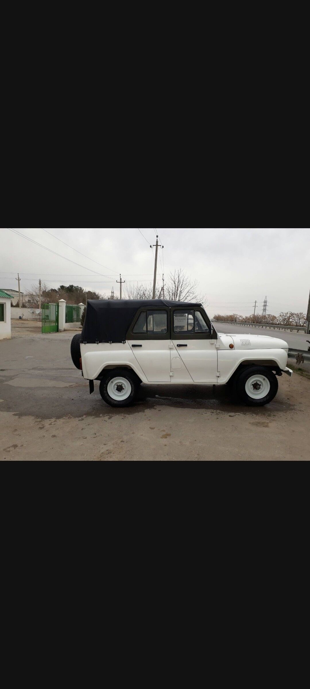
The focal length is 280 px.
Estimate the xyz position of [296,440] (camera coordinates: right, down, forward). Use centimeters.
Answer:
(204, 139, 411)

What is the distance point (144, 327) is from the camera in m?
5.38

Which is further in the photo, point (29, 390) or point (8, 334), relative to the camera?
point (8, 334)

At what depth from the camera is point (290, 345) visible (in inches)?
572

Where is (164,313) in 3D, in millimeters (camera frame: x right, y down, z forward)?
(176, -594, 5371)

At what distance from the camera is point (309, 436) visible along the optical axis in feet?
14.1

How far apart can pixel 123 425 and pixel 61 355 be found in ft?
24.6

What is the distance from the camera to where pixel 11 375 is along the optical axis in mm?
8203

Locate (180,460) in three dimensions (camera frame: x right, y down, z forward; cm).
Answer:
(32, 143, 352)

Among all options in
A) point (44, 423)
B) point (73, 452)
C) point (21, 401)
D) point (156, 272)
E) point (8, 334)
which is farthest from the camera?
point (156, 272)

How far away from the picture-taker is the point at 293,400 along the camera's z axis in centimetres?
612

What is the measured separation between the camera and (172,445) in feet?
12.9

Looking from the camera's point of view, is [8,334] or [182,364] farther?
[8,334]

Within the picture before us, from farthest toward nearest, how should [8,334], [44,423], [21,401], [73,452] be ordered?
[8,334] > [21,401] > [44,423] > [73,452]

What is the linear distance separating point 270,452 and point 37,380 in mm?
6184

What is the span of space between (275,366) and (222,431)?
191 centimetres

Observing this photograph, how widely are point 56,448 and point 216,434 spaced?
2.31 meters

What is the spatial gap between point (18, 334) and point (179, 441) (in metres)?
16.8

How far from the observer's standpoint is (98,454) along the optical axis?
12.3 ft

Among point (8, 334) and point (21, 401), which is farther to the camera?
point (8, 334)

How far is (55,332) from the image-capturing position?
2061 centimetres

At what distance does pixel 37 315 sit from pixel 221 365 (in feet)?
139

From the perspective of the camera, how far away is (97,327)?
17.6ft
